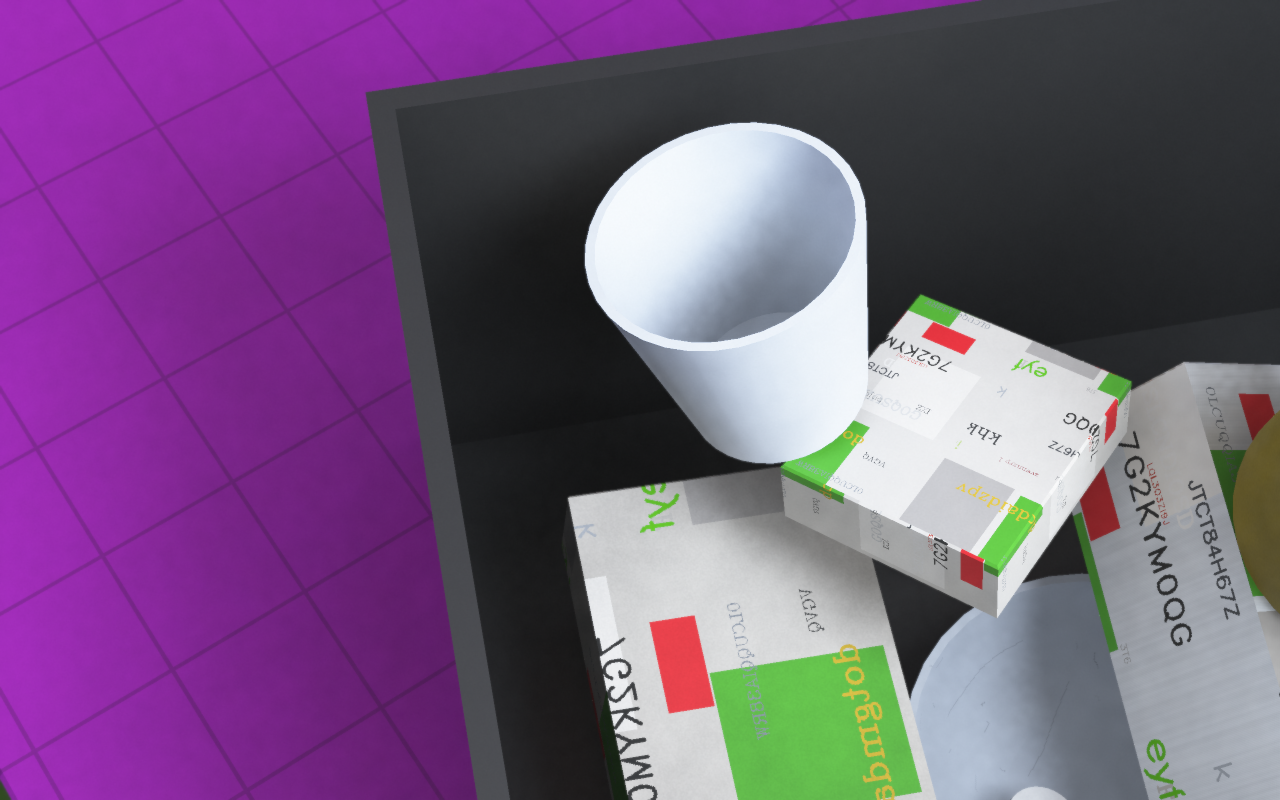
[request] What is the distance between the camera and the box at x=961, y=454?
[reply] 65.0 cm.
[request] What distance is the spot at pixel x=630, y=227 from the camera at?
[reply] 63.7 cm.
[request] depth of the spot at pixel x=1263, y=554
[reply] 62.1 cm.
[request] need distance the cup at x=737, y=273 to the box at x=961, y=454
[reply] 9.2 cm.
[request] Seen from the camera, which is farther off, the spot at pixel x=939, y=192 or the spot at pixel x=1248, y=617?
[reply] The spot at pixel x=939, y=192.
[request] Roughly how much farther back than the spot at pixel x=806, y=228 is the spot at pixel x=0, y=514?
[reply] 16.4 cm.
